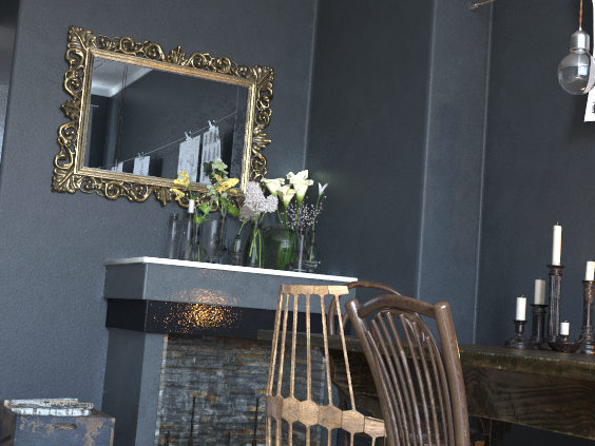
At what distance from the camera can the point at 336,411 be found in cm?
221

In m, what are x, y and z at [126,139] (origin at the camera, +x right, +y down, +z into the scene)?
(-0.80, -0.39, 4.39)

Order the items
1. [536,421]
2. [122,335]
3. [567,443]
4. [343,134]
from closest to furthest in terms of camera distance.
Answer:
1. [536,421]
2. [567,443]
3. [122,335]
4. [343,134]

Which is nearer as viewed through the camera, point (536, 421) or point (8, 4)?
point (536, 421)

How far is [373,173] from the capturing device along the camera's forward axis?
13.8 ft

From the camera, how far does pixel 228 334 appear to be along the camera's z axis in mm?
3957

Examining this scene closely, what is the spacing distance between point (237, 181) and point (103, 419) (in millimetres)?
1335

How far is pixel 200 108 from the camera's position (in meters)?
4.57

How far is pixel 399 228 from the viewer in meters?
3.96

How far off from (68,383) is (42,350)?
7.4 inches

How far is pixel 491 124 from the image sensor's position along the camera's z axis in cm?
396

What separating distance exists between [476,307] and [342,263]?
73cm

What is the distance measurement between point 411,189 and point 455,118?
351mm

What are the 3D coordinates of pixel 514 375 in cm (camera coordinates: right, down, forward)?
(50, 35, 214)

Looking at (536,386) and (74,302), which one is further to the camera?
(74,302)

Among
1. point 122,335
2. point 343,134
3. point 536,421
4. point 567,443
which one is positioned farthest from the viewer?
point 343,134

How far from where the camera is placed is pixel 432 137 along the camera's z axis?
3862mm

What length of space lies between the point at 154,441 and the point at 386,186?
4.77 ft

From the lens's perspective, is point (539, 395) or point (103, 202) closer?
point (539, 395)

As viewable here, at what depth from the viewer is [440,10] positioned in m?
3.92

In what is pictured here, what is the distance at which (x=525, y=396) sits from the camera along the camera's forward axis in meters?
2.10

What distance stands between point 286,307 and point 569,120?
1704 millimetres

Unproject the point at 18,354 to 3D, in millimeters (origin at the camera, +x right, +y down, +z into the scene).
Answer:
(-1226, 579, 4139)
